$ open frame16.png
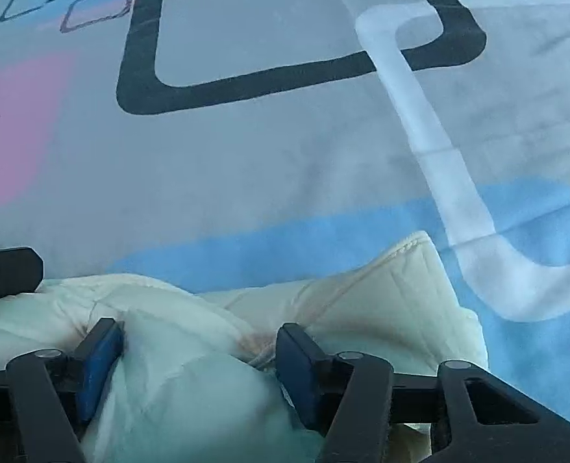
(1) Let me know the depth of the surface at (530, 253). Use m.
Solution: 0.202 meters.
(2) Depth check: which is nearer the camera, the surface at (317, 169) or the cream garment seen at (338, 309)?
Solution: The cream garment seen at (338, 309).
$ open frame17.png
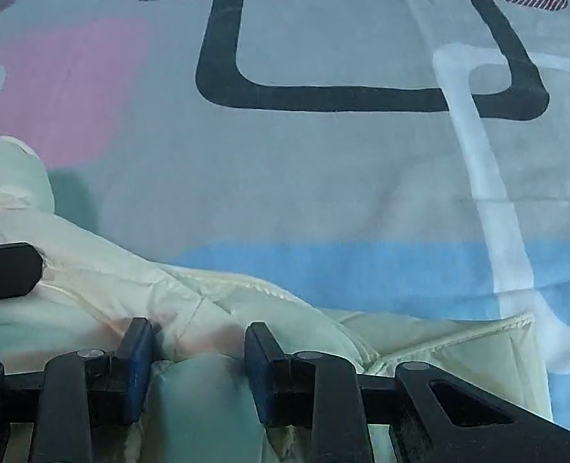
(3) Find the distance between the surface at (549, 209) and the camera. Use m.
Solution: 0.256 meters.
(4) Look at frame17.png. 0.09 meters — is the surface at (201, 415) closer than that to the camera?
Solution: Nope.
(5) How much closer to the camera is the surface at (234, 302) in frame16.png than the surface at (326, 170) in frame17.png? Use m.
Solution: 0.111 meters.
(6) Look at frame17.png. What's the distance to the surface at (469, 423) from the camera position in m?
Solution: 0.079 meters.
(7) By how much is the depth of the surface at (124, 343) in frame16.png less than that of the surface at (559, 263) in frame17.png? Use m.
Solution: 0.109 meters.
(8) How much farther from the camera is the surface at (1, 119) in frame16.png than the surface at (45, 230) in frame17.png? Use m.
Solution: 0.155 meters.
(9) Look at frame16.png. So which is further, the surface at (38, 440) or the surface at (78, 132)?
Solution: The surface at (78, 132).
